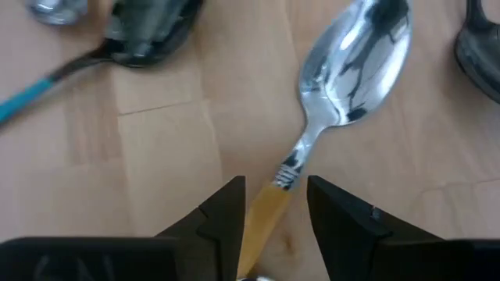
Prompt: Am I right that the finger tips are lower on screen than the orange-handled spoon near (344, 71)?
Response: Yes.

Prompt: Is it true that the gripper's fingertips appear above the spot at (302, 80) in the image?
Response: No.

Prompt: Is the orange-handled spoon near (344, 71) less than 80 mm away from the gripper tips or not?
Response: Yes.

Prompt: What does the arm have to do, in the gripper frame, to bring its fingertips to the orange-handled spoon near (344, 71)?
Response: Right 29 mm, up 46 mm, forward 16 mm.

